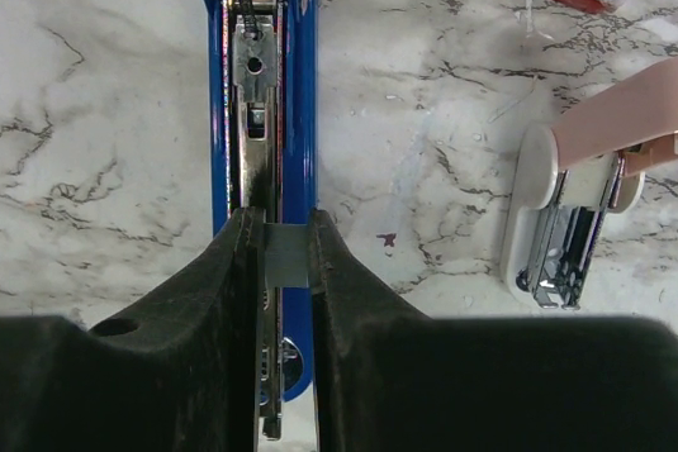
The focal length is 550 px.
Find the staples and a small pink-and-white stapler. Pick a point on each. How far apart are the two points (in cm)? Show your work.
Staples: at (285, 257), depth ≈ 14.0 cm
Small pink-and-white stapler: at (627, 142), depth ≈ 12.1 cm
Offset in the image plane ≈ 8.2 cm
Depth offset = 14.0 − 12.1 = 1.9 cm
Straight-line distance = √(offset in the image plane² + depth offset²) = √(8.2² + 1.9²) = 8.4 cm
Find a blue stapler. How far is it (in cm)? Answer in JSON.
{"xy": [300, 86], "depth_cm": 16.2}
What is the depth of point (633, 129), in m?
0.120
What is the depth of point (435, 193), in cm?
18.5
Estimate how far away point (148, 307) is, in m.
0.083
